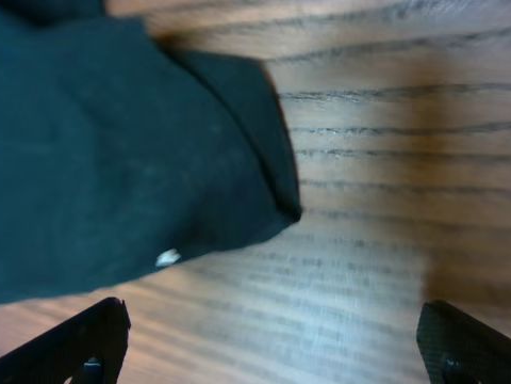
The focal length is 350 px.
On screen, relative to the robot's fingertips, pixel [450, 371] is lower.
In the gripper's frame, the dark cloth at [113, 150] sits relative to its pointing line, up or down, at 3.5 cm up.
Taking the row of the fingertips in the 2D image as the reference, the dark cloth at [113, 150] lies above it.
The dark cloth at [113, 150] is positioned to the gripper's left.
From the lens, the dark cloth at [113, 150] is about 11.5 cm away.
